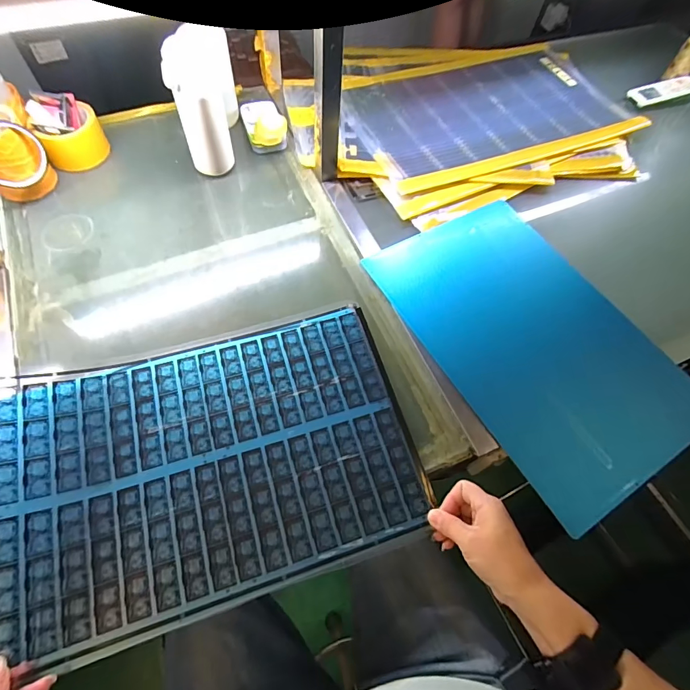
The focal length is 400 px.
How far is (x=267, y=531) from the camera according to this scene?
1.414ft

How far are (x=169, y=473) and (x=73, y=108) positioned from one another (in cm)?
57.5

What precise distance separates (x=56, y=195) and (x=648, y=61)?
1.296m

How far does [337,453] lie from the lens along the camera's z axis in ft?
1.558

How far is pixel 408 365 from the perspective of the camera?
540mm

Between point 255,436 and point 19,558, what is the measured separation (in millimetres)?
244

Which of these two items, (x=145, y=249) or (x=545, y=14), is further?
(x=545, y=14)

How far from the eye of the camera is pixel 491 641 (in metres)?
0.465

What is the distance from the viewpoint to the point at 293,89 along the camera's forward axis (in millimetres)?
792

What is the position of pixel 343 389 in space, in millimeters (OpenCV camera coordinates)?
(-2, 56, 511)

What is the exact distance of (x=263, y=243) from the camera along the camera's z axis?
61.0cm

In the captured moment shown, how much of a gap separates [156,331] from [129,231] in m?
0.189

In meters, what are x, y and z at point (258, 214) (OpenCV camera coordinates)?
(-0.137, -0.207, 0.641)

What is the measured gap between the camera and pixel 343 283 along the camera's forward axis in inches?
23.30

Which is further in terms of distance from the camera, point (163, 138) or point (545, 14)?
point (545, 14)

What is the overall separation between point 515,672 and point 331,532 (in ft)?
0.656

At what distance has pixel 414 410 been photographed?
19.97 inches

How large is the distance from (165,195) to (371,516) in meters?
0.580

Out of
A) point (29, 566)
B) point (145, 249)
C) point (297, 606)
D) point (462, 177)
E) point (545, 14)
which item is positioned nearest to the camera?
point (29, 566)

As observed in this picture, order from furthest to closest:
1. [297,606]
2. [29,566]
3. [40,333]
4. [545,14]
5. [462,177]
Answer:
[545,14], [297,606], [462,177], [40,333], [29,566]

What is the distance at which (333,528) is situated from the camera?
1.434ft

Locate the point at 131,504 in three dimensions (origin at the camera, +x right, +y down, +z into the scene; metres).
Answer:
(-0.228, 0.170, 0.431)

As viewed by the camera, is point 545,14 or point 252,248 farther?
point 545,14
